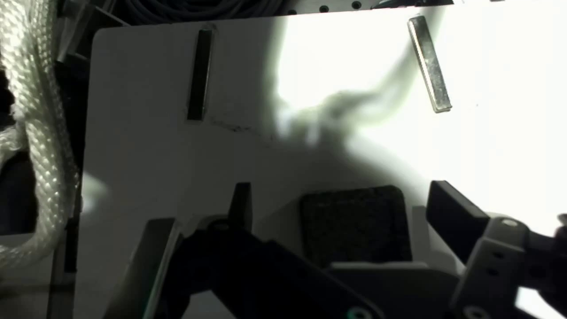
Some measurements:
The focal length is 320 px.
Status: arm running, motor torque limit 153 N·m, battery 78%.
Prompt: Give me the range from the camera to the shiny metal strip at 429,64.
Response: 19.4cm.

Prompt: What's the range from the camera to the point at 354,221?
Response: 16.6cm.

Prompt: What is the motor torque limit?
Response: The motor torque limit is 153 N·m.

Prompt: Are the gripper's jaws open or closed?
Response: The gripper's jaws are open.

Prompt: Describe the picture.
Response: A black gripper reaches over a white panel holding a dark block and two narrow strips, with a pale braided cord at the left and bright light falling on part of the panel.

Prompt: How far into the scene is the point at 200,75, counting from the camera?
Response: 20.4cm.

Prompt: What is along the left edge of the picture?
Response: It is a pale, braided rope or cord.

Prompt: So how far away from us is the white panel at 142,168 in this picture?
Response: 19.6cm.

